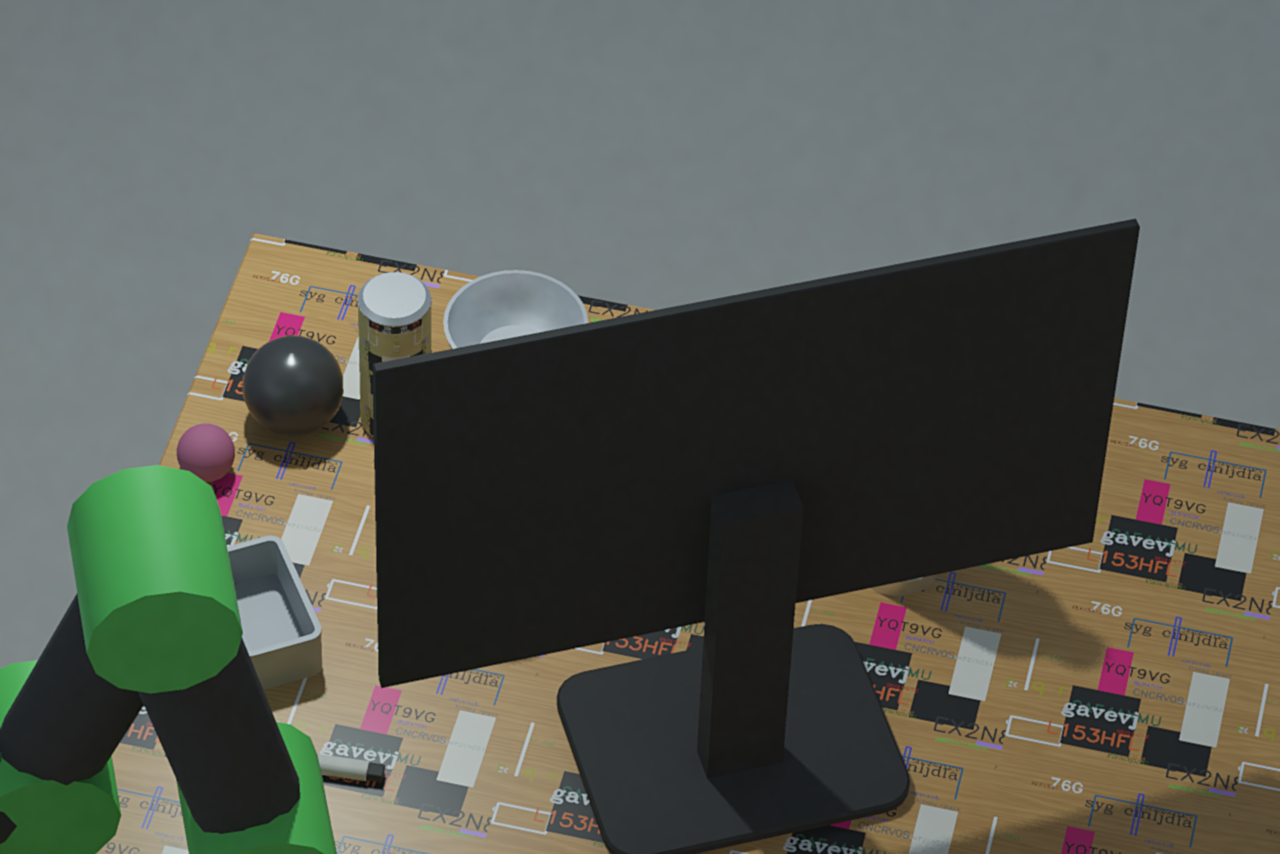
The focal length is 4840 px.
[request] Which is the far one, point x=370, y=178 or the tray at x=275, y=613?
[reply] Point x=370, y=178
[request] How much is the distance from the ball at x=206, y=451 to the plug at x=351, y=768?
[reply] 0.29 meters
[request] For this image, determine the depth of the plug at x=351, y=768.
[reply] 3.35 meters
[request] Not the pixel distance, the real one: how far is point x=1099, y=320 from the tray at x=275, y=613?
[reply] 0.67 meters
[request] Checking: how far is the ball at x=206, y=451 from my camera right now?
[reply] 3.50 meters
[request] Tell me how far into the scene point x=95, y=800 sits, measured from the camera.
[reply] 3.17 meters
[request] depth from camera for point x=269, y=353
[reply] 3.53 meters
